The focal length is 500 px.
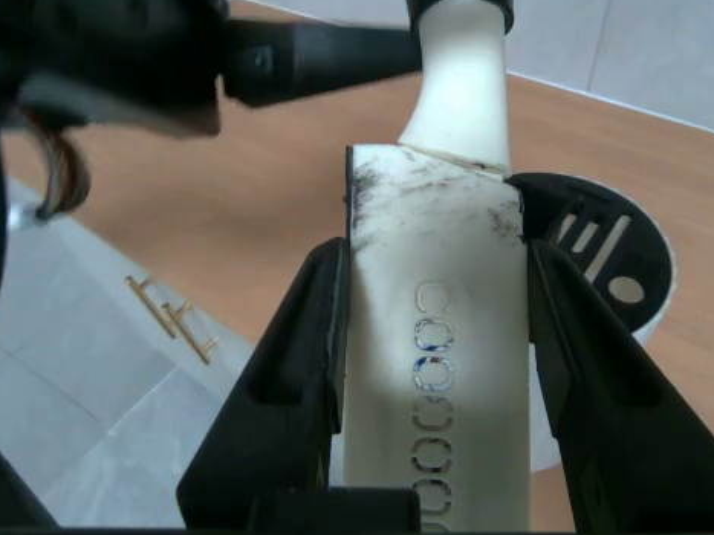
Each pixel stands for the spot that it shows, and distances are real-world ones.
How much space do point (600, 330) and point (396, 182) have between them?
0.213ft

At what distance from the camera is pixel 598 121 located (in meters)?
0.710

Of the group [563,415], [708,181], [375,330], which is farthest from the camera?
[708,181]

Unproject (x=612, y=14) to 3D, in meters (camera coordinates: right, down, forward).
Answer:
(0.349, -0.346, 0.651)

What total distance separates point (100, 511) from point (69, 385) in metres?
0.376

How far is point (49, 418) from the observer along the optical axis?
3.887 feet

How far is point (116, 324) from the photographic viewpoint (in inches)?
47.79

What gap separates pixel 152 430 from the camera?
141.0 centimetres

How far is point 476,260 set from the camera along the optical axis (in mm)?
130

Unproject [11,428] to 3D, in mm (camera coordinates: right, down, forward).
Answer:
(-730, 343, 1124)

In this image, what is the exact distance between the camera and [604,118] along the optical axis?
0.711 m

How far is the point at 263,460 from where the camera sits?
75 mm

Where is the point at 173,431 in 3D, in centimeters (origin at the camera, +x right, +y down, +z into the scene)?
(-50.0, 45.2, 141.9)

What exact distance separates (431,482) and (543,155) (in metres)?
0.635

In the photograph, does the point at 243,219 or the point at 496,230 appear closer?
the point at 496,230

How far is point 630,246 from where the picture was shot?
31.0cm

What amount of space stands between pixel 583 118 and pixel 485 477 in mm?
724

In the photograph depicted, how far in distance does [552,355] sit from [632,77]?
745 mm

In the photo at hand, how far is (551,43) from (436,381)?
76.1 centimetres

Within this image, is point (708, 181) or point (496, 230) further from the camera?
point (708, 181)

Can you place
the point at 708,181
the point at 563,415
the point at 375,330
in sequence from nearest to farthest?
the point at 563,415, the point at 375,330, the point at 708,181

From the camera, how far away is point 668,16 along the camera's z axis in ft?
1.998

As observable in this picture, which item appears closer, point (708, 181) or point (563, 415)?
point (563, 415)
